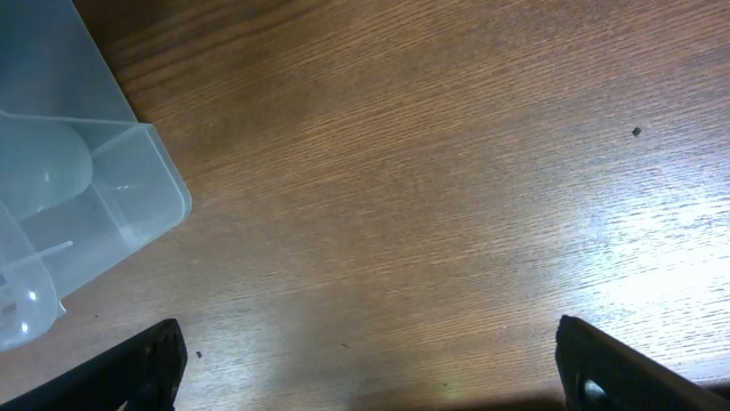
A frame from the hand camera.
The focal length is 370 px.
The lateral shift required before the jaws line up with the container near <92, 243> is 226 mm to the left.
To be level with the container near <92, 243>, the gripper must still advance 192 mm.
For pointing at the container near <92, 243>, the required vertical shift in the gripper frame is down.
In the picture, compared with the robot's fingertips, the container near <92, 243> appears higher.
